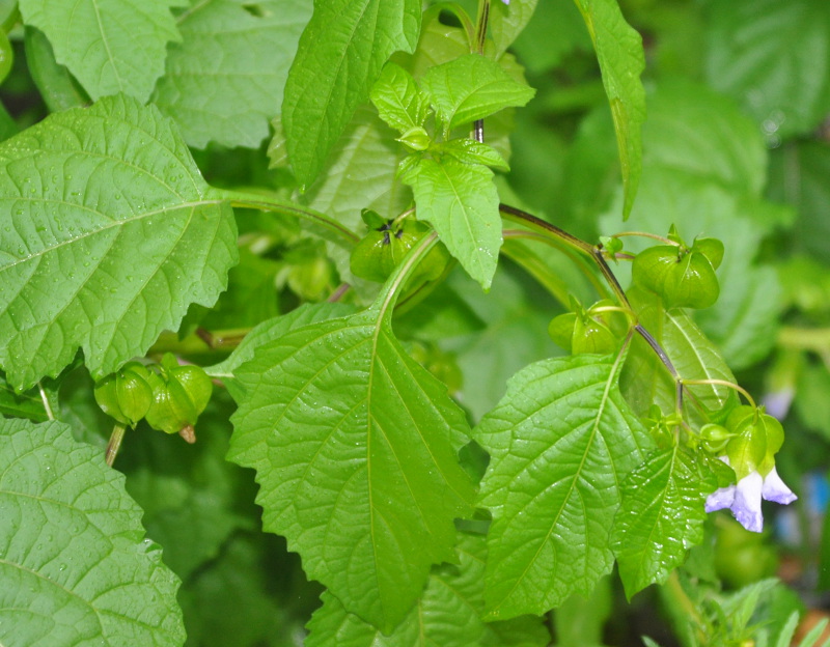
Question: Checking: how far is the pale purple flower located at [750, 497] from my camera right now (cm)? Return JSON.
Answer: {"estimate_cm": 37}

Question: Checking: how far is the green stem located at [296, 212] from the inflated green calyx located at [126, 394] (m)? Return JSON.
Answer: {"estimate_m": 0.08}

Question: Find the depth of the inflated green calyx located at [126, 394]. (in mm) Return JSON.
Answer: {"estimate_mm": 380}

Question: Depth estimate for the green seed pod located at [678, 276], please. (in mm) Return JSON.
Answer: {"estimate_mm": 377}

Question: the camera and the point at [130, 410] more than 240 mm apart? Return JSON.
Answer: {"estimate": true}

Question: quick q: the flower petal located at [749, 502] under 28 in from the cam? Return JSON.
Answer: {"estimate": true}

